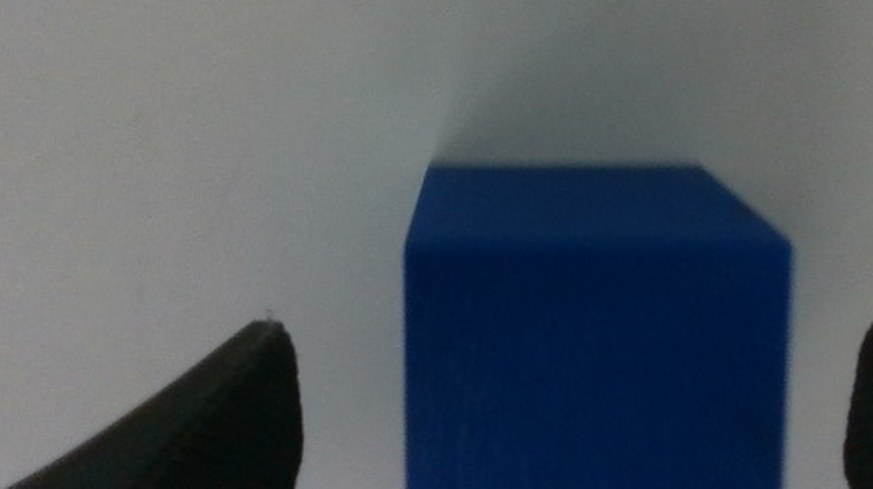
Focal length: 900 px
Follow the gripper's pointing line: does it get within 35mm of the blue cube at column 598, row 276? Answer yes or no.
Yes.
